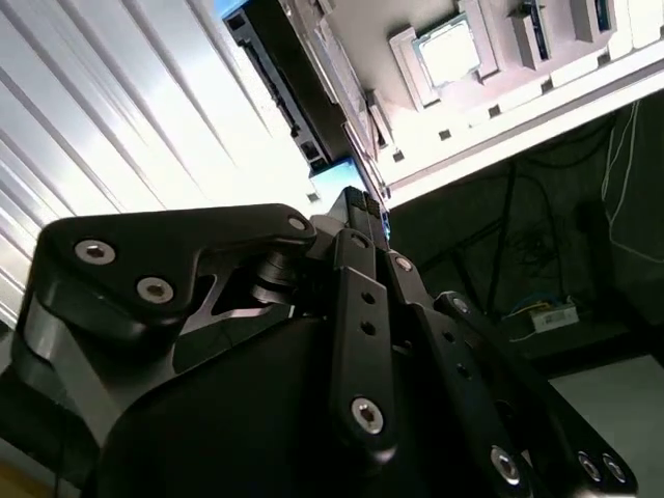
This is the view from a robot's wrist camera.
<question>Could you estimate how far the disk @ [278, 72] is from the camera?
[1] 0.16 meters
[2] 0.30 meters</question>
<answer>[1] 0.16 meters</answer>
<question>does point [115, 211] sit further than 0.5 meters away from the lens
[1] Yes
[2] No</question>
<answer>[2] No</answer>
<question>Camera distance of point [182, 48]?
[1] 0.08 meters
[2] 0.15 meters
[3] 0.04 meters
[4] 0.29 meters</question>
<answer>[4] 0.29 meters</answer>
<question>Can you see whether point [138, 70] or point [445, 226] is farther from the camera?
[1] point [138, 70]
[2] point [445, 226]</question>
<answer>[2] point [445, 226]</answer>
<question>distance from camera to point [550, 268]?
[1] 3.44 meters
[2] 2.18 meters
[3] 1.38 meters
[4] 5.43 meters</question>
<answer>[3] 1.38 meters</answer>
